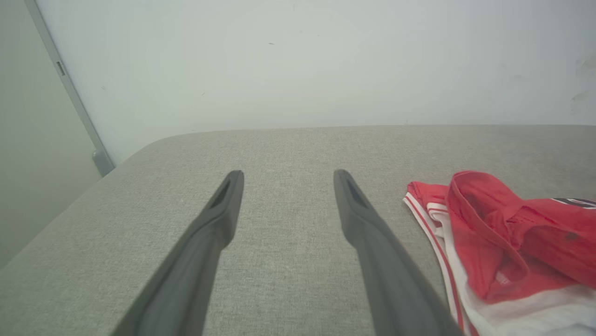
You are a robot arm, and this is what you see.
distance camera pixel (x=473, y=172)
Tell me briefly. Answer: 21.4 cm.
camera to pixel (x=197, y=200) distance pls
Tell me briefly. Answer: The depth is 29.8 cm.
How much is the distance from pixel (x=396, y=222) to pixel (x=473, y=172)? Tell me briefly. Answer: They're about 9.0 cm apart.
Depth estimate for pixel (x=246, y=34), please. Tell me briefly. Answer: 57.5 cm, roughly.
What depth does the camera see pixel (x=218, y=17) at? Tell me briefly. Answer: The depth is 56.0 cm.
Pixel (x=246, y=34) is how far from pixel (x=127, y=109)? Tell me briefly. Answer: roughly 45.2 cm
